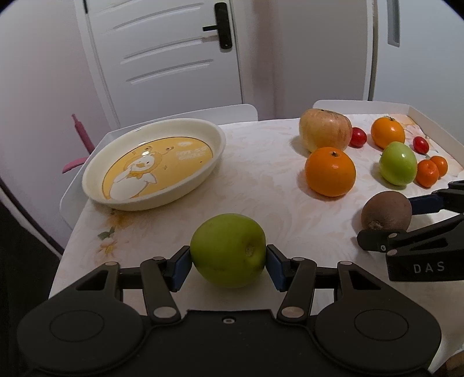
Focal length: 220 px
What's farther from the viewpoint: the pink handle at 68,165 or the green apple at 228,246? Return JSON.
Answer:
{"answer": "pink handle"}
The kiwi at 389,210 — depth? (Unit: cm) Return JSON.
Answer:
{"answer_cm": 15.2}
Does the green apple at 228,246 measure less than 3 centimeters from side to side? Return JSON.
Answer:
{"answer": false}
